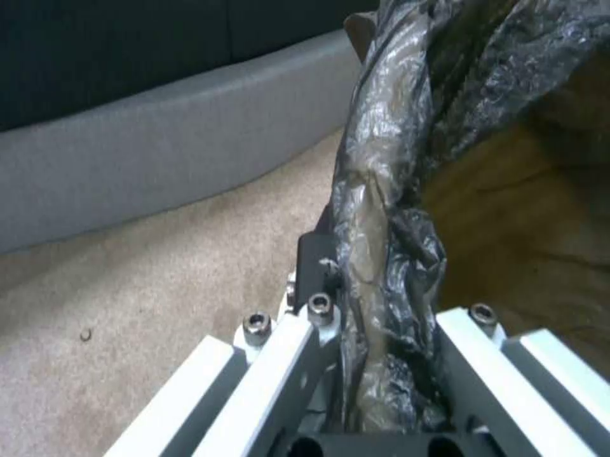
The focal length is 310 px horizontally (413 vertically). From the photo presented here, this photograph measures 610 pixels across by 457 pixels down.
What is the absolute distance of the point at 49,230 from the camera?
1.580ft

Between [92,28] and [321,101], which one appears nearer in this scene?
[92,28]

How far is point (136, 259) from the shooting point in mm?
499

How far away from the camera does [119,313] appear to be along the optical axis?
1.464 feet

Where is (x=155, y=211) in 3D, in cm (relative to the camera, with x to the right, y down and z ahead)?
(-26.7, -3.0, 54.6)

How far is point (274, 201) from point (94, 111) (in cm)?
29.9

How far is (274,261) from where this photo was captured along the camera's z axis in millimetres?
516

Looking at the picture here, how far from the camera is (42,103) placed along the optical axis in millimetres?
387

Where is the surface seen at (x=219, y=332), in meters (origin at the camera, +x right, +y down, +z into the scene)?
(-0.124, 0.107, 0.446)

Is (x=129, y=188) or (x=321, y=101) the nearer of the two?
(x=129, y=188)

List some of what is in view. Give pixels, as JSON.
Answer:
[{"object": "folded black bag", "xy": [380, 209]}]

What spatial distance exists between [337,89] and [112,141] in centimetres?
42.8

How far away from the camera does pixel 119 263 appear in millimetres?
492

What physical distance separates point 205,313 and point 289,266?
0.14 meters

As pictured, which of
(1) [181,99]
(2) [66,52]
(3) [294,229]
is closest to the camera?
(2) [66,52]

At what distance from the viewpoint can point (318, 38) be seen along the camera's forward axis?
59.4 cm

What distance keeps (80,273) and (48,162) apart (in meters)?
0.13

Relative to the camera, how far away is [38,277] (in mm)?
468
